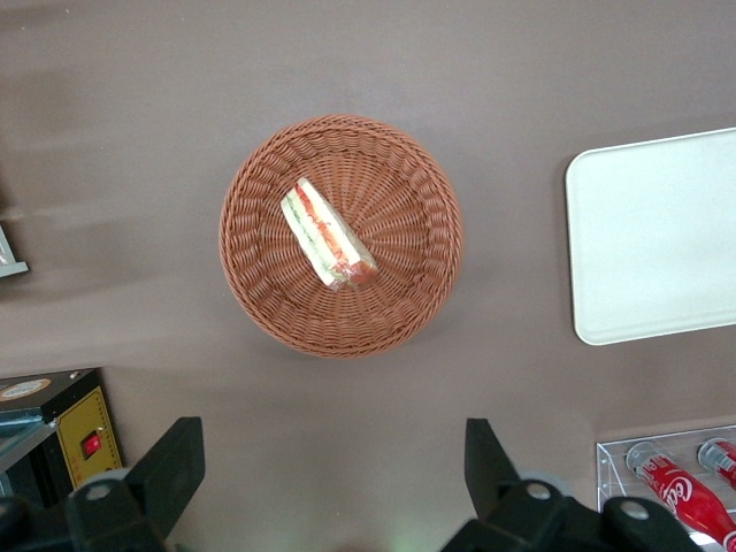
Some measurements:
How far into the scene is the sandwich near <328, 235>, counting from the camera? (Unit: millimeters)
=> roughly 490mm
What depth would a depth sensor at the camera report for the surface at <515, 158>? (Unit: millimeters)
=> roughly 573mm
The round reddish-brown wicker basket near <253, 288> is how far from the camera? (Unit: millimeters)
=> roughly 563mm
Tell me the distance from the camera to the cream tray near <656, 235>. (Unit: millimeters)
=> roughly 596mm
Distance from the cream tray near <656, 235> to the surface at <515, 158>? (Unit: millimeters)
=> roughly 221mm
